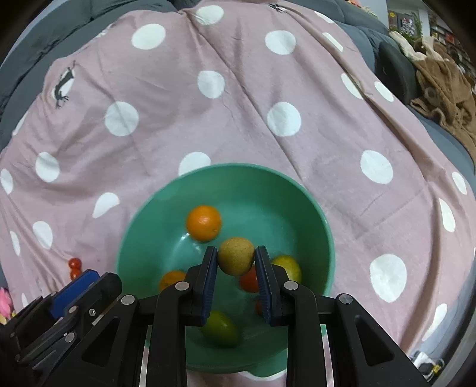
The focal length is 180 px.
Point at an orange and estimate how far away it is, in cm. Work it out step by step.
Location: (204, 219)
Opposite edges: (197, 240), (209, 205)
Size in the image = sqrt((209 - 197)^2 + (240 - 205)^2) = 37 px
True size: about 4.6 cm
Distance from the camera = focal length * true size / size in the image = 180 * 4.6 / 37 = 22.4 cm
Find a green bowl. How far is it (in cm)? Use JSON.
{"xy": [261, 206], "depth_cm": 23.2}
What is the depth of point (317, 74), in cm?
27.4
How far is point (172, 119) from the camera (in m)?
0.33
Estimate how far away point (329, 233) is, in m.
0.13
